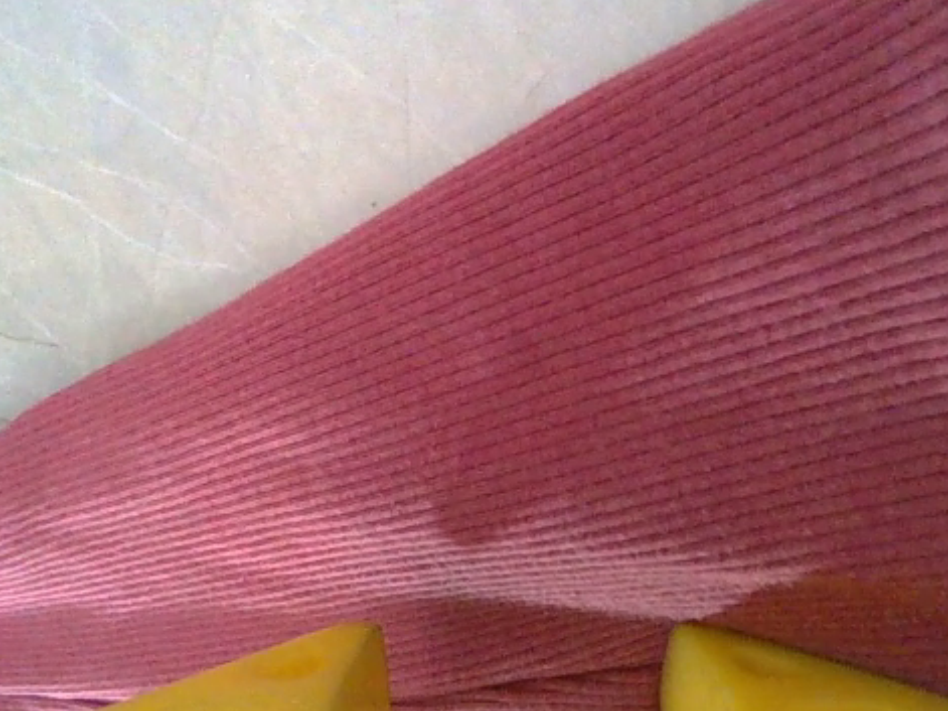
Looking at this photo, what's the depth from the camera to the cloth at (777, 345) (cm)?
Around 7.8 cm.
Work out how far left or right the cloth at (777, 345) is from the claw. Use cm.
Maybe 2.4 cm to the right.
